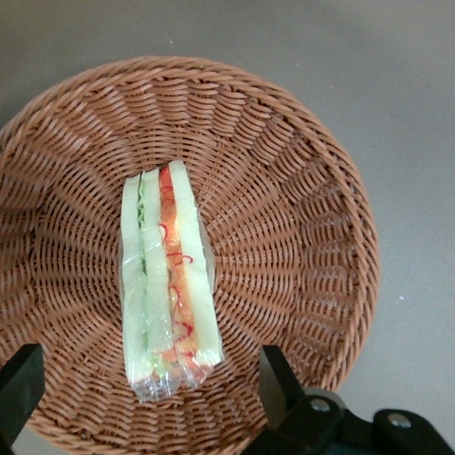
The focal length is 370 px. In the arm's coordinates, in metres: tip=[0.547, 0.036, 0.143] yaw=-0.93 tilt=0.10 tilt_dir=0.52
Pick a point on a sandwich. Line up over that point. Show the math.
Sandwich: at (163, 281)
Where the gripper would land: (156, 336)
Offset right in the image ≈ 0.004 m
Offset up in the image ≈ 0.023 m
Image right, in the arm's axes = (cos(yaw), sin(yaw)) = (cos(-0.93), sin(-0.93)) = (0.598, -0.802)
Image up, in the arm's axes = (-sin(yaw), cos(yaw)) = (0.802, 0.598)
Move = offset right * image right + offset up * image up = 0.004 * (0.598, -0.802) + 0.023 * (0.802, 0.598) = (0.021, 0.011) m
Goal = tip + move = (0.547, 0.036) + (0.021, 0.011) = (0.568, 0.047) m
Distance to move = sqrt(0.021^2 + 0.011^2) = 0.024 m
Lined up before the move (within 0.02 m)? 0.024 >= 0.02, so no
